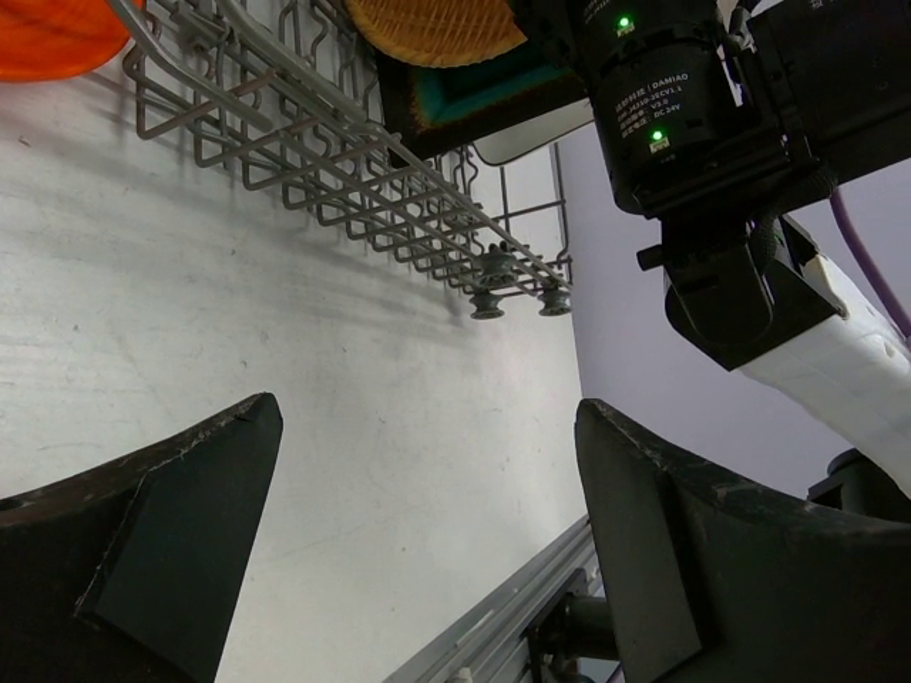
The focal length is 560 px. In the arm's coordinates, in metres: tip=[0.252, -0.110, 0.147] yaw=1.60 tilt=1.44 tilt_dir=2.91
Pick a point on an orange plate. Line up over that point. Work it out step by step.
Orange plate: at (51, 39)
Where the gripper would land: (107, 453)
Gap right in the picture ≈ -0.067 m
Gap up in the picture ≈ 0.128 m
Picture right, in the arm's axes = (cos(yaw), sin(yaw)) = (cos(1.60), sin(1.60)) = (-0.029, 1.000)
Picture up, in the arm's axes = (-sin(yaw), cos(yaw)) = (-1.000, -0.029)
Move = gap right × picture right + gap up × picture up = -0.067 × (-0.029, 1.000) + 0.128 × (-1.000, -0.029) = (-0.126, -0.071) m
Target = tip + move = (0.252, -0.110) + (-0.126, -0.071) = (0.126, -0.181) m
Length of the move = √((-0.126)² + (-0.071)²) = 0.145 m
Lined up before moving (within 0.02 m)? 0.145 ≥ 0.02, so no
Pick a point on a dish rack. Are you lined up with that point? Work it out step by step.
Dish rack: at (207, 49)
Where the gripper would land: (107, 453)
Gap right in the picture ≈ -0.007 m (as if seen from straight overhead; perspective puts the point's pixel right of the landing spot)
Gap up in the picture ≈ 0.194 m
Picture right, in the arm's axes = (cos(yaw), sin(yaw)) = (cos(1.60), sin(1.60)) = (-0.029, 1.000)
Picture up, in the arm's axes = (-sin(yaw), cos(yaw)) = (-1.000, -0.029)
Move = gap right × picture right + gap up × picture up = -0.007 × (-0.029, 1.000) + 0.194 × (-1.000, -0.029) = (-0.194, -0.013) m
Target = tip + move = (0.252, -0.110) + (-0.194, -0.013) = (0.058, -0.123) m
Length of the move = √((-0.194)² + (-0.013)²) = 0.194 m
Lined up (within 0.02 m)? 0.194 ≥ 0.02, so no
